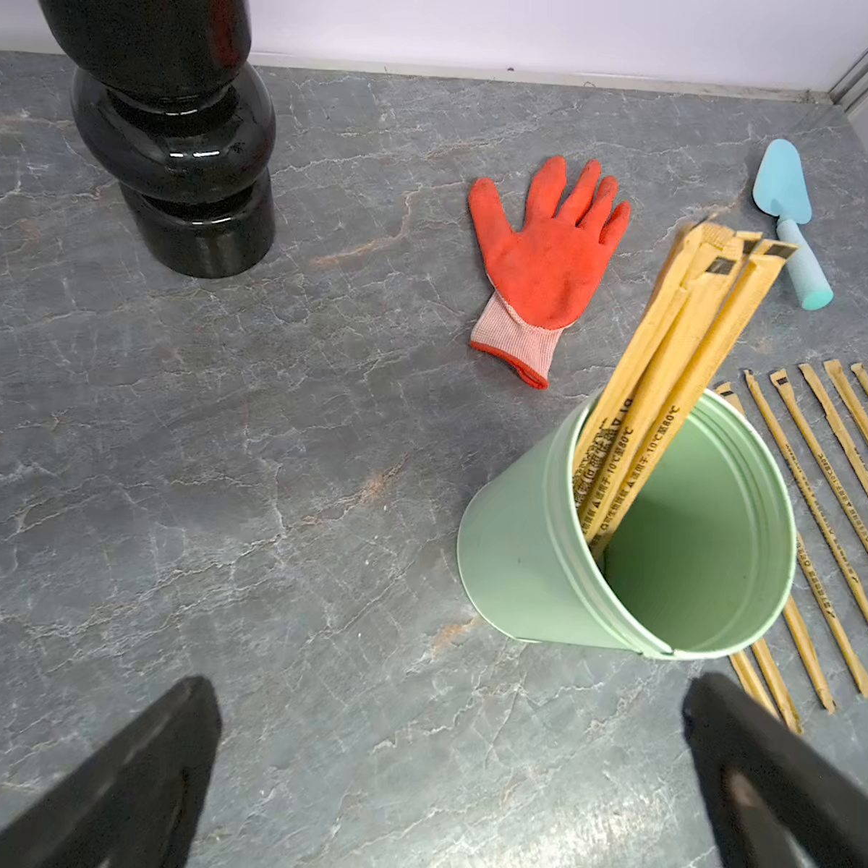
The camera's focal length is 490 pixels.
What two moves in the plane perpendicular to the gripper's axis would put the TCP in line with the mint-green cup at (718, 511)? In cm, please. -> 13.5 centimeters right, then 5.3 centimeters down
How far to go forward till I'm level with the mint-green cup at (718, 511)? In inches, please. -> 5.2 inches
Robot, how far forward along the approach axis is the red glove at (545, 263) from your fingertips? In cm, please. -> 35.8 centimeters
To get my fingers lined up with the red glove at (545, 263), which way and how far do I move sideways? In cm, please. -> 8.6 centimeters right
